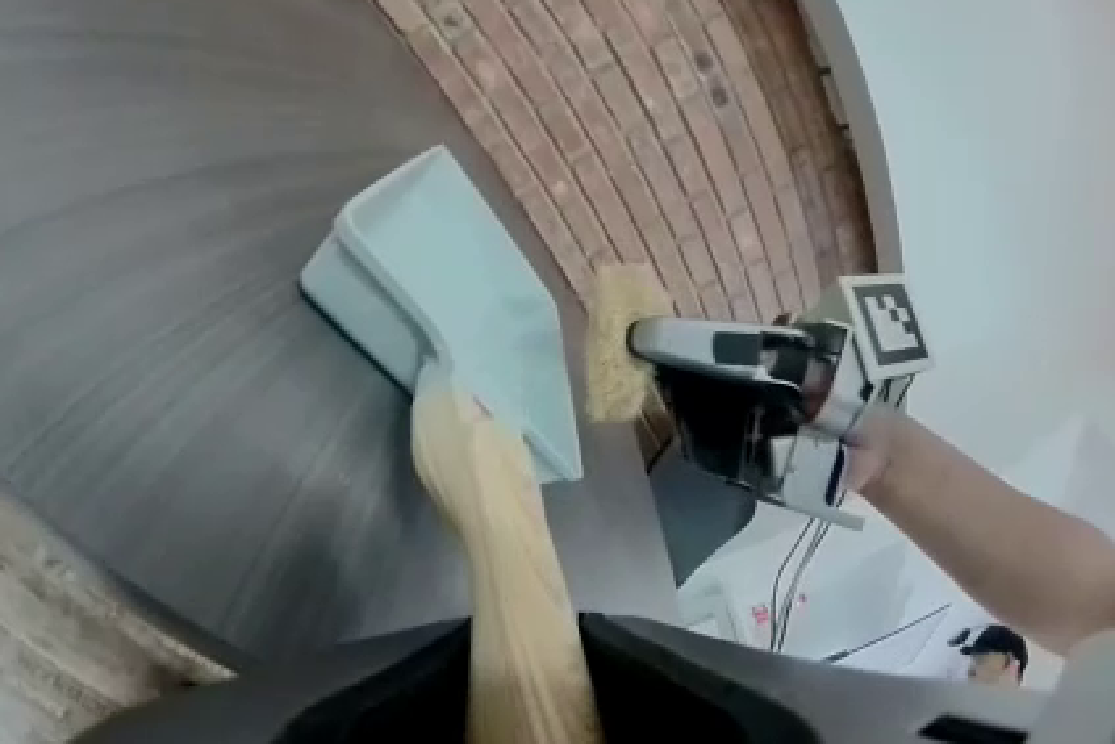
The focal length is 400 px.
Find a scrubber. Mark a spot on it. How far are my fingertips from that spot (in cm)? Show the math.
Where the fingertips would meet: pixel (560, 609), depth ≈ 11.0 cm
Scrubber: pixel (616, 340), depth ≈ 23.5 cm
Forward = object depth - fingertip depth = 23.5 - 11.0 = 12.5 cm
Right of the fingertips ≈ 4.2 cm
Down from the fingertips ≈ -10.6 cm
Distance = √(forward² + right² + down²) = √(12.5² + 4.2² + (-10.6)²) = 16.9 cm
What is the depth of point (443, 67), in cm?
54.8
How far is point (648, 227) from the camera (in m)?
0.734
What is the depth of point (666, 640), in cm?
7.8
